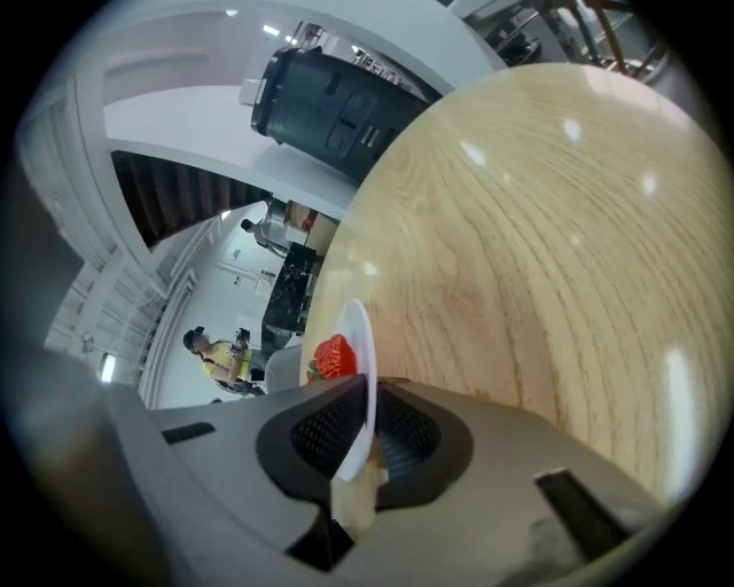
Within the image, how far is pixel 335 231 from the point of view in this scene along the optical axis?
100.3cm

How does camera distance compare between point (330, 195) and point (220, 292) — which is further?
point (220, 292)

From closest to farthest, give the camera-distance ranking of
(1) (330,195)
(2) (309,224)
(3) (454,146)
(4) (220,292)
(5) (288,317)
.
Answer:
(3) (454,146)
(5) (288,317)
(1) (330,195)
(2) (309,224)
(4) (220,292)

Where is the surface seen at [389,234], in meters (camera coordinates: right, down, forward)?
(0.022, -0.061, 0.183)

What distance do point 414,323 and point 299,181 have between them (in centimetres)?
104.7

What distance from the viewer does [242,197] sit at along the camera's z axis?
6.582 ft

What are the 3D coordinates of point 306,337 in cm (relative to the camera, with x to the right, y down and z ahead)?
(-14.4, 11.0, 37.9)

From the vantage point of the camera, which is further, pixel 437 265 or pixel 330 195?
pixel 330 195

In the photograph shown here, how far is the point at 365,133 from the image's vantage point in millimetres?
666

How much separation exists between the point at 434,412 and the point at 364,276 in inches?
6.45

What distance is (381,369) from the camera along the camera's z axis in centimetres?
12.6

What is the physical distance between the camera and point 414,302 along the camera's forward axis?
118 millimetres

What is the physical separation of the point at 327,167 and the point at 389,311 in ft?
4.23

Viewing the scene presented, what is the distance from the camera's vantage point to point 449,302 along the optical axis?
3.67 inches

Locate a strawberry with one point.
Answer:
(334, 358)

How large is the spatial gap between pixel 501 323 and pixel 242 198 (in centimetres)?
303.5

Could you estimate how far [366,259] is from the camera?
21.7 centimetres

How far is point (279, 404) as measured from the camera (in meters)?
0.06
